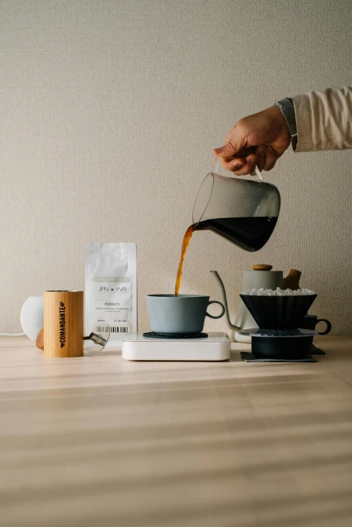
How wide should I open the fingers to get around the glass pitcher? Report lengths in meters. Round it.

0.1

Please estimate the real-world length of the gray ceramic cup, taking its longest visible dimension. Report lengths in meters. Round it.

0.1

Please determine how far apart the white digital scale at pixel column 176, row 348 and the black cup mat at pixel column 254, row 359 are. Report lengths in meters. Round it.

0.1

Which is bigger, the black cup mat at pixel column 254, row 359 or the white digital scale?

white digital scale

